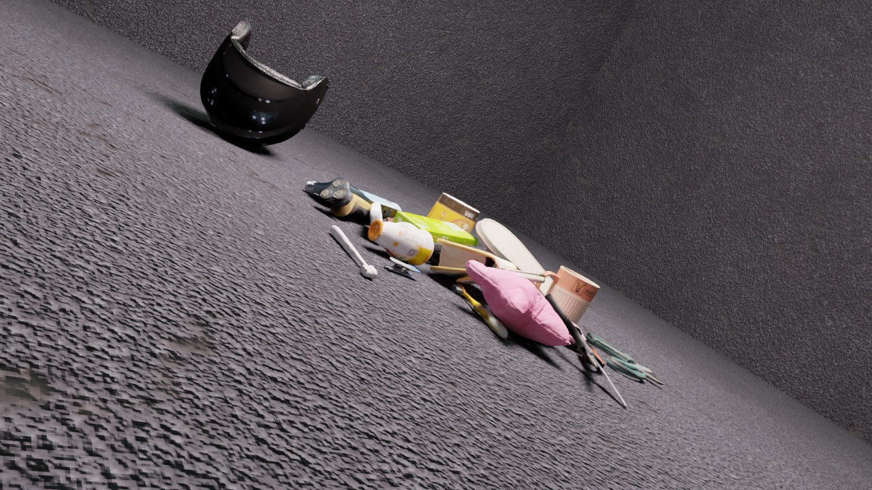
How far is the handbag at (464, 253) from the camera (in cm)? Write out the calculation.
Endpoints: (439, 261), (558, 276)
Physical size ≈ 20.4 cm
Apparent size = √((558 - 439)² + (276 - 261)²) = 120 px
Focal length ≈ 630 px
Depth = focal length × physical size / apparent size = 630 × 20.4 / 120 = 107.1 cm
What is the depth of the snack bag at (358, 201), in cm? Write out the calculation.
Endpoints: (308, 181), (386, 217)
Physical size ≈ 16.8 cm
Apparent size = √((386 - 308)² + (217 - 181)²) = 86 px
Depth = focal length × physical size / apparent size = 630 × 16.8 / 86 = 123.1 cm
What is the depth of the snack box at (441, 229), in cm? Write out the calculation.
Endpoints: (394, 218), (478, 241)
Physical size ≈ 16.8 cm
Apparent size = √((478 - 394)² + (241 - 218)²) = 87 px
Depth = focal length × physical size / apparent size = 630 × 16.8 / 87 = 121.7 cm
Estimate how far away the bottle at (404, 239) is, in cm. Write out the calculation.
Endpoints: (369, 225), (431, 254)
Physical size ≈ 11.0 cm
Apparent size = √((431 - 369)² + (254 - 225)²) = 68 px
Depth = focal length × physical size / apparent size = 630 × 11.0 / 68 = 101.9 cm
